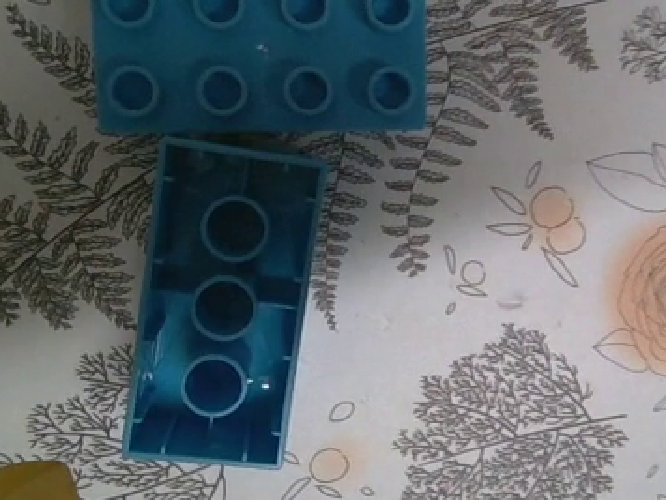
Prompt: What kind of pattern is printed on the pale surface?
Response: Ferns, leaves and orange flowers

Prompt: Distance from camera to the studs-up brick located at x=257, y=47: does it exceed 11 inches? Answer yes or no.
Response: No

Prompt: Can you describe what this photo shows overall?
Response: Two blue toy building bricks lie close together on a pale surface printed with dark ferns and orange flowers. One has its studs facing up and is cut off by the top edge, while the other is turned over to show three round tubes inside. Part of a yellowish object shows in the bottom left corner.

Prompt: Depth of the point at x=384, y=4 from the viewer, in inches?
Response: 5.6

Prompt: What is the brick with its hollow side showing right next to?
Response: Another blue brick, studs up

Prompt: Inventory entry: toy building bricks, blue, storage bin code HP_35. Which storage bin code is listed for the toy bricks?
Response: HP_35

